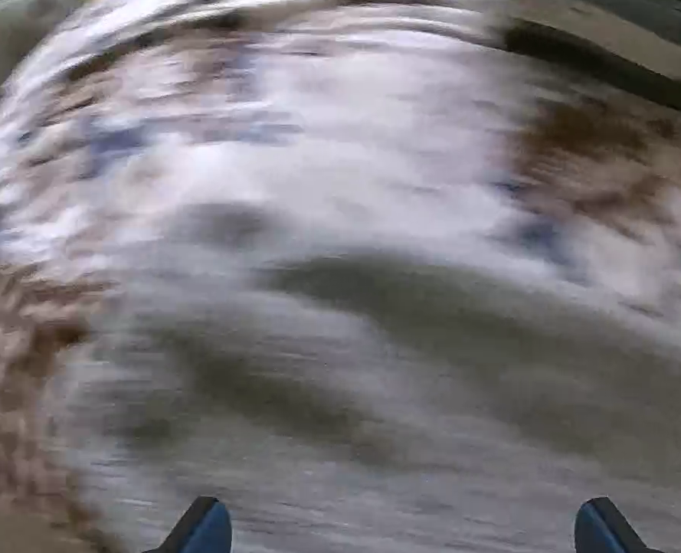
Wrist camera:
The patterned bedcover located at (319, 102) sits 0.412 meters from the camera.
The camera sees the surface at (46, 233) at a depth of 0.397 meters.
The depth of the surface at (453, 542) is 0.211 meters.
Measured from the camera, the surface at (557, 455) is 0.223 meters away.
In this photo, of the surface at (551, 65) and the surface at (441, 335), the one closer to the camera is the surface at (441, 335).
Of the surface at (517, 444) and the surface at (520, 75), the more remote from the camera is the surface at (520, 75).
